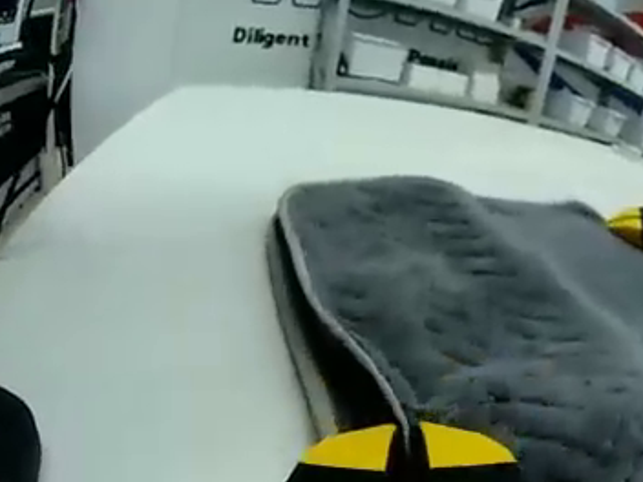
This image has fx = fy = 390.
Who's closer to the camera, the spot at (497, 232) or the spot at (470, 176)?
the spot at (497, 232)
Which one is closer up, the spot at (183, 130) or the spot at (121, 303)?
the spot at (121, 303)
What depth does the camera see the spot at (453, 293) at in cm?
20.0 centimeters
Give me the range from the camera to the spot at (84, 234). I need it in cm.
24.4 centimeters
How far from the camera would you say the spot at (154, 163) is in cm?
38.3 centimeters
Compute the norm of the vector from the spot at (453, 293) to the spot at (121, 303). I need it in cm.
18.1 centimeters
How distant is the spot at (470, 176) from the spot at (84, 234) in cm?
41.1 centimeters
